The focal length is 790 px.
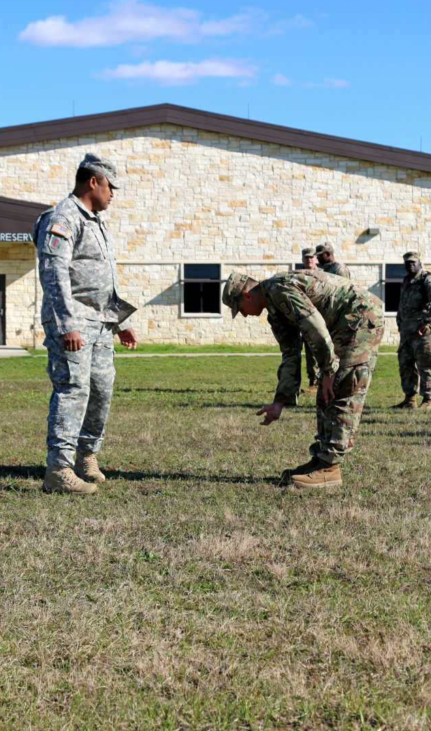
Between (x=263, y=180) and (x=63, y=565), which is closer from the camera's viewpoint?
(x=63, y=565)

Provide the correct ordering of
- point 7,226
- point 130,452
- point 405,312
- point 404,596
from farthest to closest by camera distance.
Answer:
point 7,226, point 405,312, point 130,452, point 404,596

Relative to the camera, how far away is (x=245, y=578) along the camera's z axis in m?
3.70

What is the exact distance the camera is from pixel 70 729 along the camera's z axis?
7.84 feet

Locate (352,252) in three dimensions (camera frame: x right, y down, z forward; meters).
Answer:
(4.62, -3.83, 26.72)

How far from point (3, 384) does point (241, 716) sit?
11204 mm

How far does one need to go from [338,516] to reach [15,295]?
2191 cm

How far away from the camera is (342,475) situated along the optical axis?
239 inches

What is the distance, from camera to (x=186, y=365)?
1797 cm

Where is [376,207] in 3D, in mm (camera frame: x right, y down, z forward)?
(5445, -5342, 26802)

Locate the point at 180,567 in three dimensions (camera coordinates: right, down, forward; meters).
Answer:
(-0.17, 0.99, 3.85)

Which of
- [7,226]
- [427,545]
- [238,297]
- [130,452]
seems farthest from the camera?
[7,226]

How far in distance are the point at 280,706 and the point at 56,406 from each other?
316cm

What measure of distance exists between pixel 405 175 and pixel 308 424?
65.9ft

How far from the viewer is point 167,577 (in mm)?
3705

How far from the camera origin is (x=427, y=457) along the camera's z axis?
6856 mm

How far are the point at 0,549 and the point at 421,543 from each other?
7.32 feet

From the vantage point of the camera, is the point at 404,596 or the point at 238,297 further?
the point at 238,297

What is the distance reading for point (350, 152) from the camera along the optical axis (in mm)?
26302

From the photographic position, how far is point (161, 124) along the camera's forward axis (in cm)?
2608

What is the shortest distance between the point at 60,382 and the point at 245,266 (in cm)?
2148

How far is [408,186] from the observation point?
26.9 metres

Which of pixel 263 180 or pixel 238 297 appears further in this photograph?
pixel 263 180
